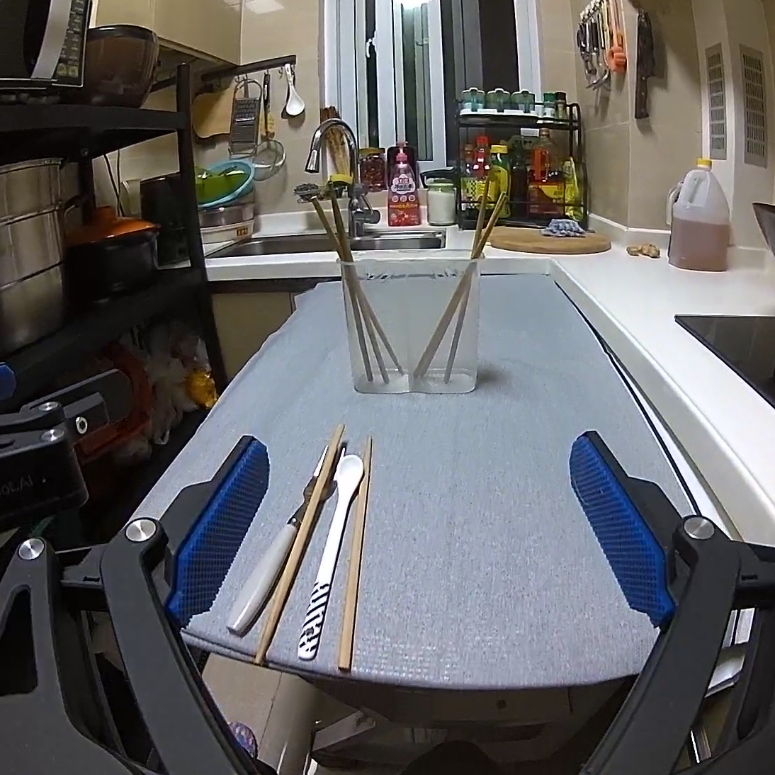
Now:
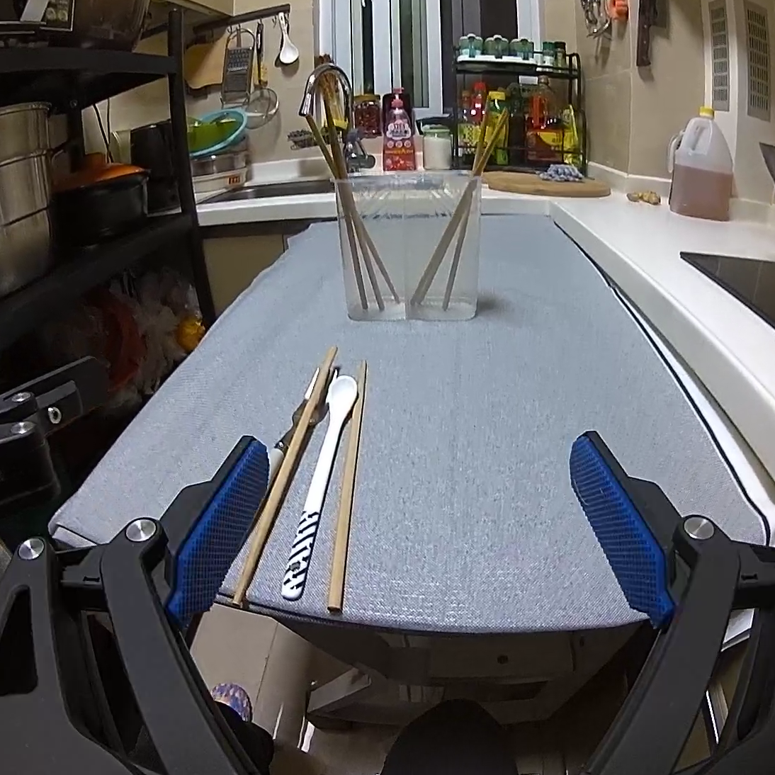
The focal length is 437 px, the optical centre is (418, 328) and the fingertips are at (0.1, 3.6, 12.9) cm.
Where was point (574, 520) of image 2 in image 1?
[557, 591]
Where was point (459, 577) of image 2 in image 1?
[453, 642]
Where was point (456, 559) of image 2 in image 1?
[451, 626]
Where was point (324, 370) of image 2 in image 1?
[332, 449]
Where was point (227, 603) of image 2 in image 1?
[248, 661]
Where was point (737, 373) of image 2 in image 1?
[719, 450]
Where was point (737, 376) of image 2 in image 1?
[718, 453]
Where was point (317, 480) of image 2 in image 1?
[328, 554]
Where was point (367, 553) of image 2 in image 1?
[373, 621]
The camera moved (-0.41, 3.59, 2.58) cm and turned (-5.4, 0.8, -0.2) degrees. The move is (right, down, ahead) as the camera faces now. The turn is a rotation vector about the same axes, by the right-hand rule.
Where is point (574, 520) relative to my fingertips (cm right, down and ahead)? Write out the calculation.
In image 1: (557, 591)
Lens distortion: too large to triangulate
Depth by eye ≈ 22.4 cm
Right of the camera ≈ 9.1 cm
Down from the camera ≈ 11.1 cm
From the fingertips = (right, down, depth) - fingertips = (9.1, 11.1, 22.4) - (0.1, 3.6, 12.9) = (9.0, 7.5, 9.5) cm
Between the fingers? no
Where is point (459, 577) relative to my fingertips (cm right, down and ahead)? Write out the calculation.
In image 1: (453, 642)
Lens distortion: too large to triangulate
Depth by eye ≈ 19.6 cm
Right of the camera ≈ 2.1 cm
Down from the camera ≈ 12.7 cm
From the fingertips = (right, down, depth) - fingertips = (2.1, 12.7, 19.6) - (0.1, 3.6, 12.9) = (2.0, 9.1, 6.7) cm
Between the fingers? no
